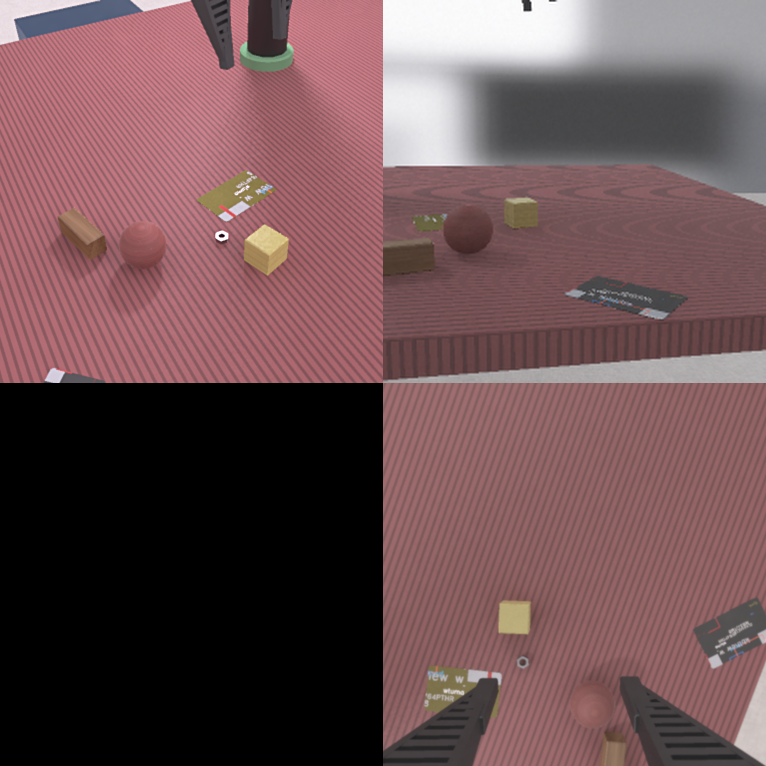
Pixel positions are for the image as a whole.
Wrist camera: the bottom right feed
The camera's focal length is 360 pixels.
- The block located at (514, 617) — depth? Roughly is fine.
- around 386 mm
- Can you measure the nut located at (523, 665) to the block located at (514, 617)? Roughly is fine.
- around 68 mm
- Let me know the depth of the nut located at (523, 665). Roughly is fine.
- around 416 mm
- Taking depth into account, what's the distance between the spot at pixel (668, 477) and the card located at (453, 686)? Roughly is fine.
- around 352 mm
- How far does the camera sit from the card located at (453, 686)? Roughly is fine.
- around 415 mm
